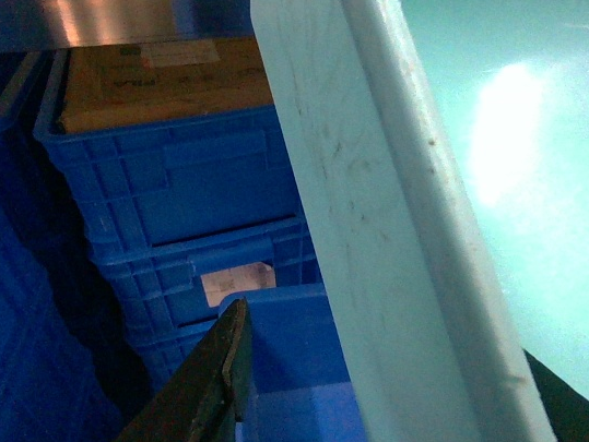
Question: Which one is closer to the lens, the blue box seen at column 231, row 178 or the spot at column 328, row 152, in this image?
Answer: The spot at column 328, row 152

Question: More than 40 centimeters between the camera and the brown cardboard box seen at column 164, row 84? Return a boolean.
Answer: True

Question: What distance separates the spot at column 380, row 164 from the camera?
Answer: 6.2 centimeters

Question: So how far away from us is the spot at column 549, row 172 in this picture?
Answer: 17.6 centimeters

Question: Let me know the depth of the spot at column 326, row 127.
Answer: 8.1 centimeters

